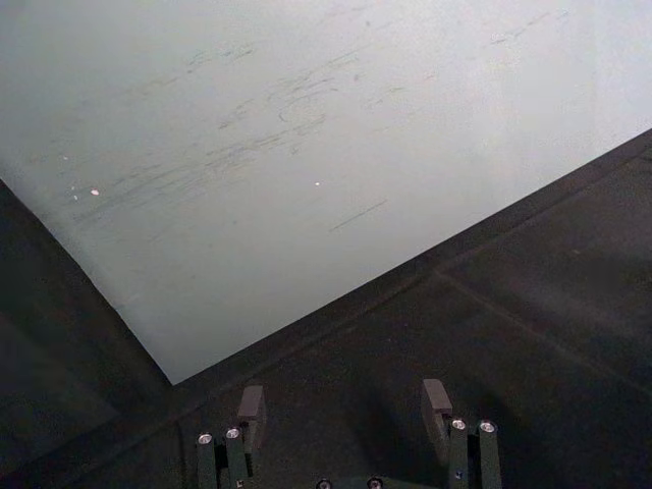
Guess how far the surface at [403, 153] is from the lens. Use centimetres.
75.4 centimetres
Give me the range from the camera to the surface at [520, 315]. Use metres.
0.334 metres
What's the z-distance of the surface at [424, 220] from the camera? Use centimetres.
81.7 centimetres
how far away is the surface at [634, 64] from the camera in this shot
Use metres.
0.886 metres
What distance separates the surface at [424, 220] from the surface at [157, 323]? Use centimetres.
54.1 centimetres
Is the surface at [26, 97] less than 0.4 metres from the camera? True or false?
false
